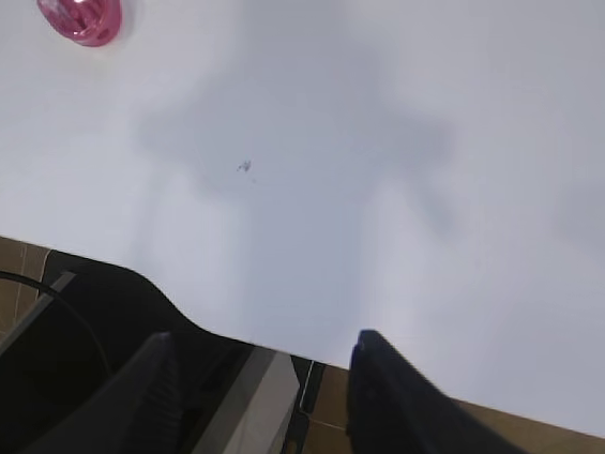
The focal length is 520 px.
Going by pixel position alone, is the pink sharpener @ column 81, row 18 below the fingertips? no
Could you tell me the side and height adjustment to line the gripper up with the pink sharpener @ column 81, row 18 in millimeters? 89 mm to the left, 62 mm up
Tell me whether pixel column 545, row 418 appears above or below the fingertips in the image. below
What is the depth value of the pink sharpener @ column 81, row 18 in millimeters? around 278 mm
